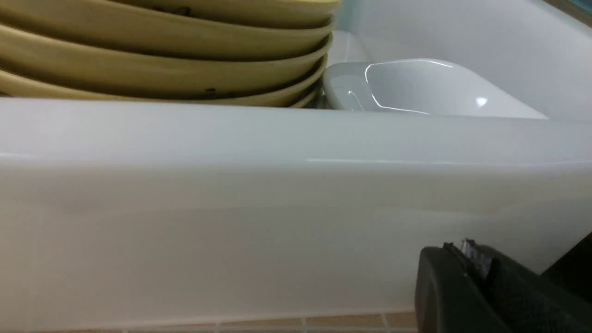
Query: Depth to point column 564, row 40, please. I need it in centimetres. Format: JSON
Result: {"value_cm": 26.7}
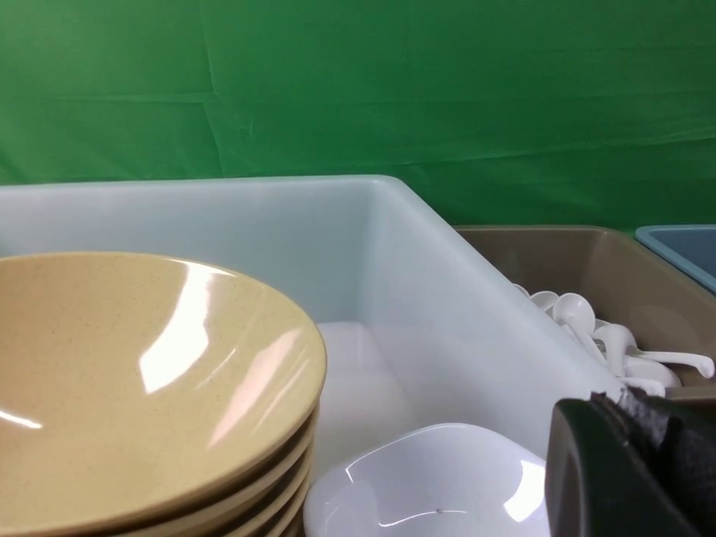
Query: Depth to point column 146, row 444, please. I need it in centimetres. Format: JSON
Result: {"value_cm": 37.9}
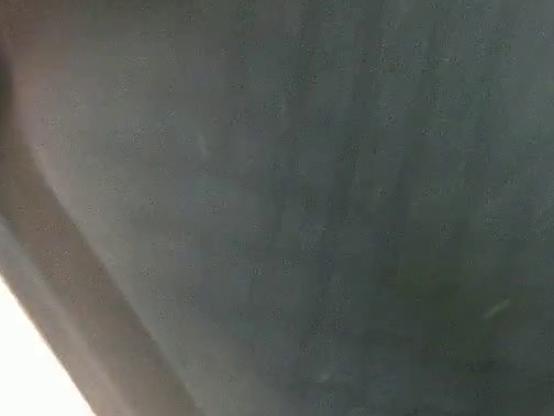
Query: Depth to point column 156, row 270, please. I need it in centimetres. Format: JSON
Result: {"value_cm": 17.7}
